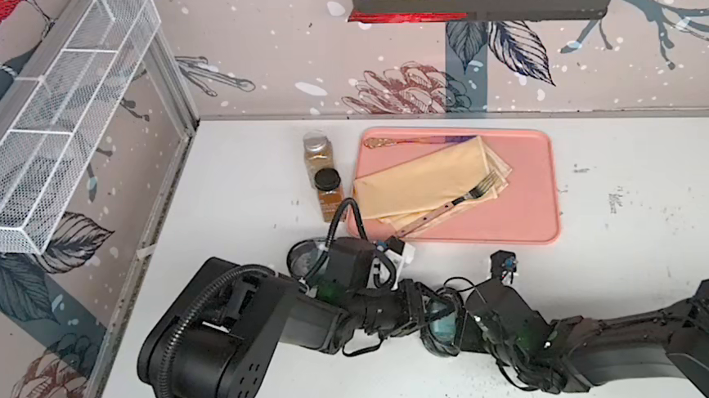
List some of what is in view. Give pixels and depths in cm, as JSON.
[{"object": "tan spice jar", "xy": [317, 150], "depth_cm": 104.6}, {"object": "white wire mesh basket", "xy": [100, 41], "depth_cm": 91.0}]
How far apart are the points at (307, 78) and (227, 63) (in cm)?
15.7
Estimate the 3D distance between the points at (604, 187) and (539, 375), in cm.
50.8
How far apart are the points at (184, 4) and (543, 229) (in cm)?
75.8
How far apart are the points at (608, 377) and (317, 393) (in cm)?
44.7
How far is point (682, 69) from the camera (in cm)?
120.0
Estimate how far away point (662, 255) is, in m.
1.03
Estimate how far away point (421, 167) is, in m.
1.15
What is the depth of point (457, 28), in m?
1.13
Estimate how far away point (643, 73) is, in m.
1.21
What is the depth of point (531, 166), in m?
1.14
